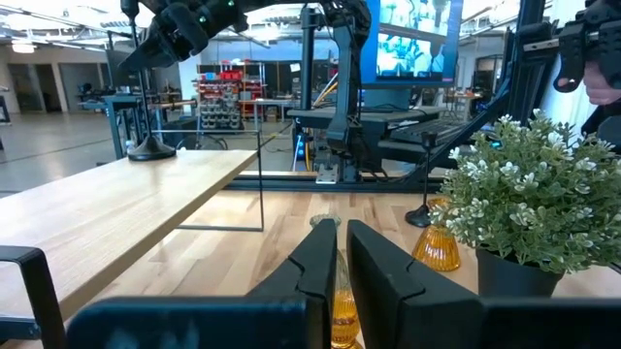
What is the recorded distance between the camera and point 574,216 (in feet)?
0.880

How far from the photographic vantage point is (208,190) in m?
0.365

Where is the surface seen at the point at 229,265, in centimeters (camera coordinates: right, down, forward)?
(-12.9, 13.5, 48.4)

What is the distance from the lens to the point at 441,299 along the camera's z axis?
57 millimetres

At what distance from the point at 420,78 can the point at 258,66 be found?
2.700 m

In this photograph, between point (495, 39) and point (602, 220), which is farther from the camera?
point (495, 39)

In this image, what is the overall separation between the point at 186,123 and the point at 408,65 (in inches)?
107.72

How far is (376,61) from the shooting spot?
122.2 cm

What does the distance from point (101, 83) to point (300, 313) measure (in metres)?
4.689

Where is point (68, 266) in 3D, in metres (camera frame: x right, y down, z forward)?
(-0.168, 0.061, 0.214)

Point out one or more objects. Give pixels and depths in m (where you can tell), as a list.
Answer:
- amber glass holder [342, 310]
- plant [530, 209]: 0.267 m

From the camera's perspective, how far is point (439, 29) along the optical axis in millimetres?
1383

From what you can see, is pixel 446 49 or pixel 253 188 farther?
pixel 446 49

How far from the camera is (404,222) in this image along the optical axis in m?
0.627

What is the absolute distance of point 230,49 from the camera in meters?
3.672

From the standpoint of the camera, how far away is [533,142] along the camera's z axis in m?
0.298

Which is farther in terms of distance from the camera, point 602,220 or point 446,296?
point 602,220

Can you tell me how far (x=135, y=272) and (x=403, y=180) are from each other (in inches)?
24.05
